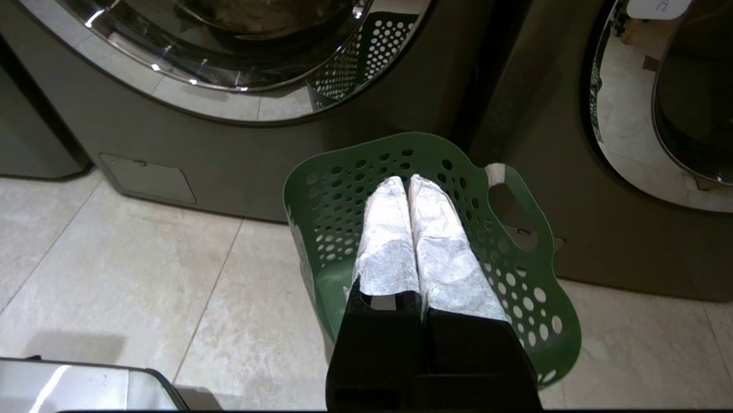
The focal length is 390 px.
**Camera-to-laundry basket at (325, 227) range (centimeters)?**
66.9 centimetres

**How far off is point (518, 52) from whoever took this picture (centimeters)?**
45.9 centimetres

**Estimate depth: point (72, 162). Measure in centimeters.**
84.1 centimetres

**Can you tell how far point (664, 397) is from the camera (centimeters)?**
68.9 centimetres

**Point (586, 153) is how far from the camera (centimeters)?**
52.9 centimetres

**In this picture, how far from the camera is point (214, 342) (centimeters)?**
70.0 centimetres

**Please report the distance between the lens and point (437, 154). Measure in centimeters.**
59.8 centimetres

